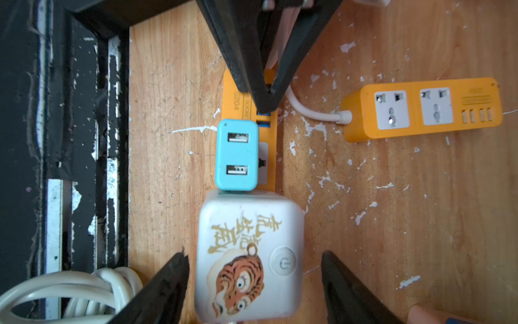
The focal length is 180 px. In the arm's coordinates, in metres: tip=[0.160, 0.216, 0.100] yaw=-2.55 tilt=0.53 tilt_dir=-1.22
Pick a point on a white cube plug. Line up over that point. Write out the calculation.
White cube plug: at (249, 252)
Going straight down, the gripper lands at: (255, 262)
Offset right in the image ~ -0.003 m
Offset up in the image ~ 0.008 m
Image right, in the arm's axes = (cos(yaw), sin(yaw)) = (cos(-2.55), sin(-2.55)) = (-0.830, -0.558)
Image up, in the arm's axes = (-sin(yaw), cos(yaw)) = (0.558, -0.830)
Move = offset right * image right + offset up * image up = -0.003 * (-0.830, -0.558) + 0.008 * (0.558, -0.830) = (0.007, -0.005) m
Target = tip + move = (0.160, 0.216) + (0.007, -0.005) = (0.167, 0.211) m
Length of the move = sqrt(0.007**2 + (-0.005)**2) = 0.009 m
Already lined up (within 0.02 m)? 0.009 < 0.02, so yes
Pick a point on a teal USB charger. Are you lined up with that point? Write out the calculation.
Teal USB charger: at (237, 154)
Going straight down, the gripper lands at: (255, 262)
Offset right in the image ~ -0.009 m
Offset up in the image ~ 0.053 m
Image right, in the arm's axes = (cos(yaw), sin(yaw)) = (cos(-2.55), sin(-2.55)) = (-0.830, -0.558)
Image up, in the arm's axes = (-sin(yaw), cos(yaw)) = (0.558, -0.830)
Move = offset right * image right + offset up * image up = -0.009 * (-0.830, -0.558) + 0.053 * (0.558, -0.830) = (0.037, -0.039) m
Target = tip + move = (0.160, 0.216) + (0.037, -0.039) = (0.197, 0.177) m
Length of the move = sqrt(0.037**2 + (-0.039)**2) = 0.054 m
Lined up (within 0.02 m)? 0.054 >= 0.02, so no
